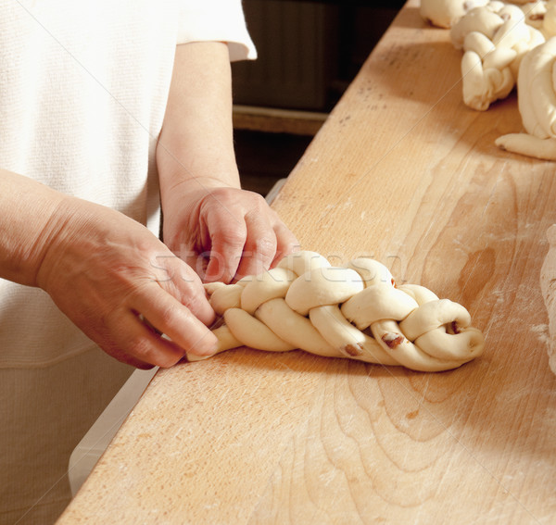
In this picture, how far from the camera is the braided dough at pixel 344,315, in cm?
83.6 centimeters
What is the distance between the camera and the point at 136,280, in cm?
80.7 centimeters
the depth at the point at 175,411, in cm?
78.6 centimeters
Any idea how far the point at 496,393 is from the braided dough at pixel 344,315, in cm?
14.0 centimeters
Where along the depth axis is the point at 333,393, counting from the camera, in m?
0.799 meters
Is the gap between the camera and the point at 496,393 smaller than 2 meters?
yes
